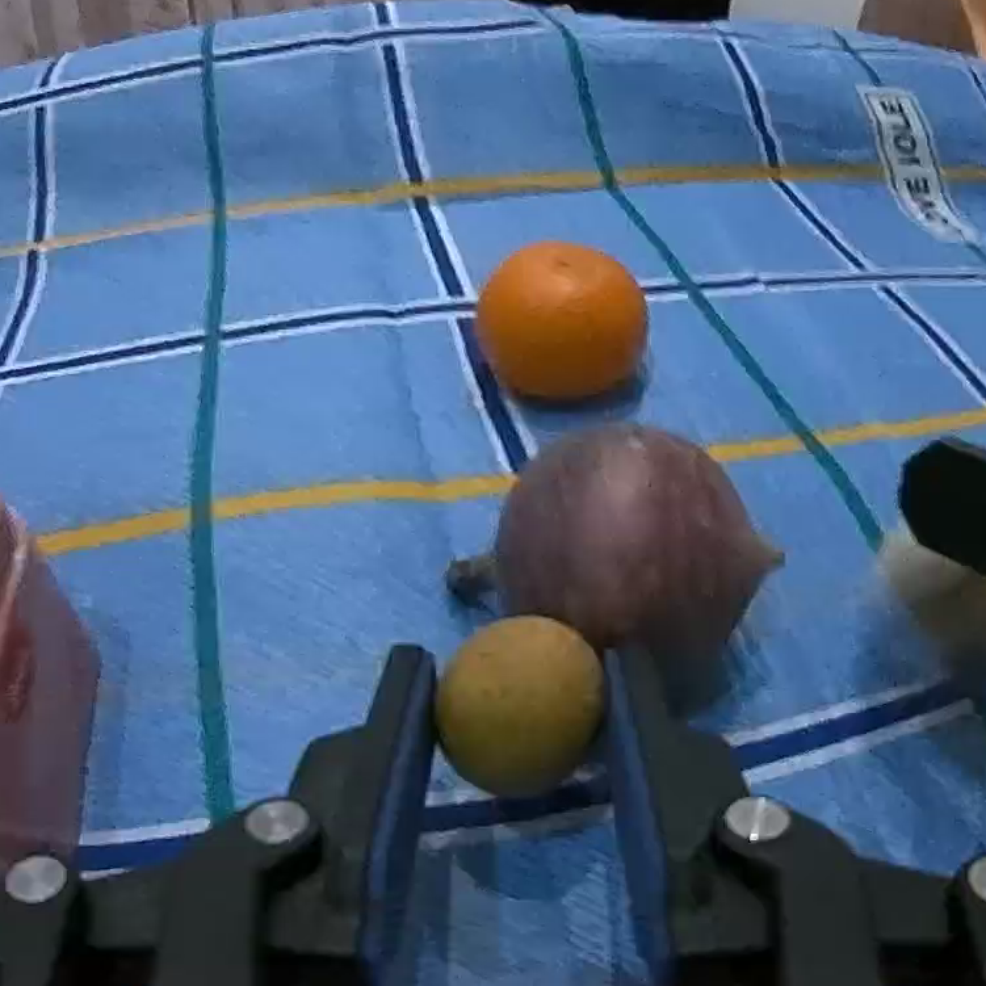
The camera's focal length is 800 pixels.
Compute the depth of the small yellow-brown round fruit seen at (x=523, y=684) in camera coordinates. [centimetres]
approx. 10.9 cm
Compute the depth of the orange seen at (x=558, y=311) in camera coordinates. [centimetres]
approx. 20.1 cm
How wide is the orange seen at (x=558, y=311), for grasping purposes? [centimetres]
approx. 4.5 cm
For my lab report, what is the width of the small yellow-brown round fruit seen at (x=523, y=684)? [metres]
approx. 0.023 m
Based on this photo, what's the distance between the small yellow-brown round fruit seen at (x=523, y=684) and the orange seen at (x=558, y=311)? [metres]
approx. 0.116 m
